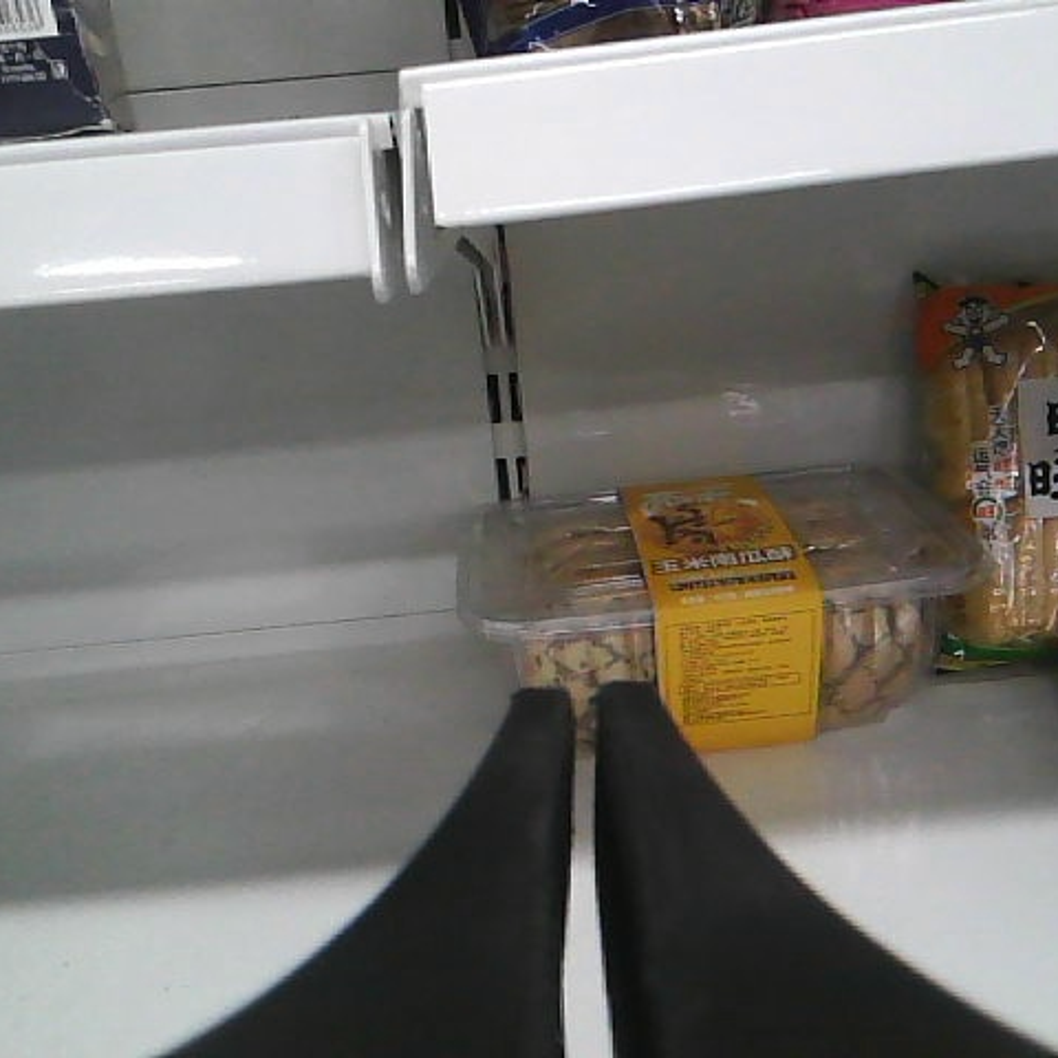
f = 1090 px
Input: What's the camera's distance to the yellow label in meters? Just the number.
Output: 0.467
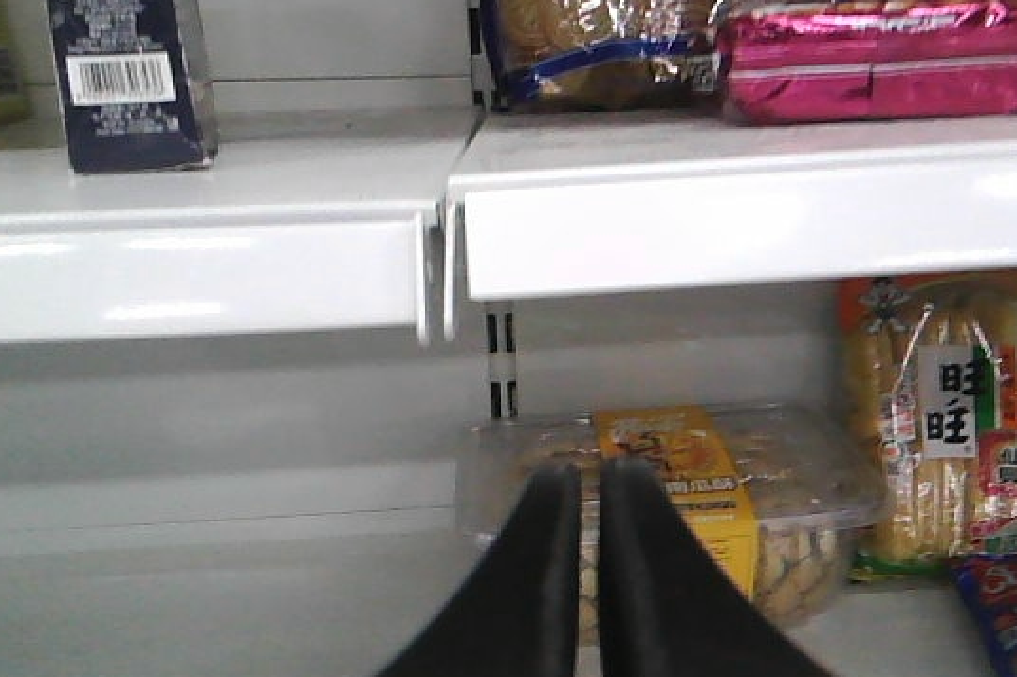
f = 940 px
Input: What's the camera's distance to the yellow label at (x=680, y=440) in meters? Just the number.
Output: 0.573
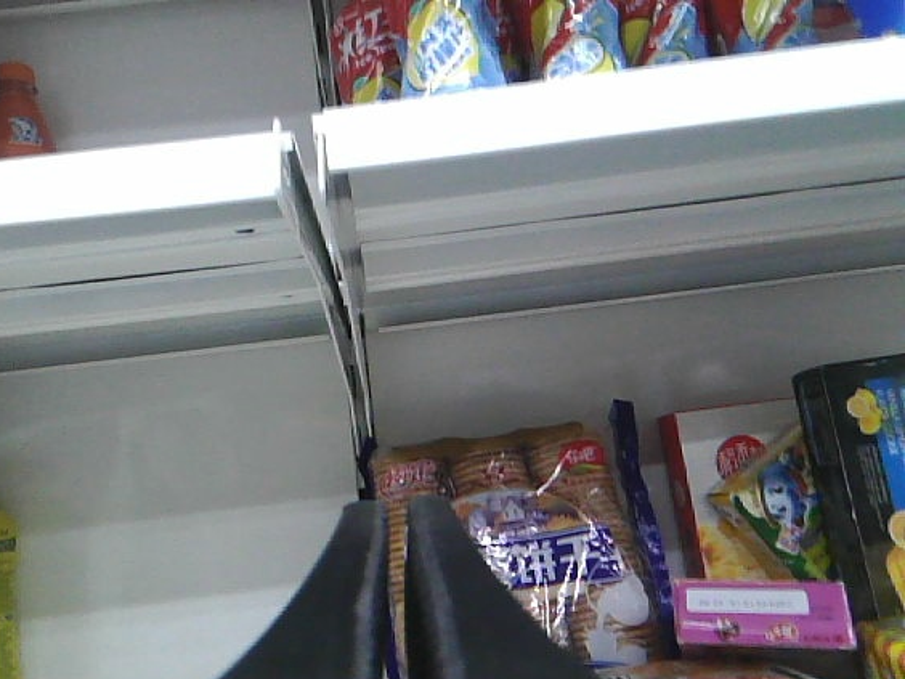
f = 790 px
Input: What's the camera's distance to the box at (x=742, y=613) in meters? Just the number.
Output: 0.426
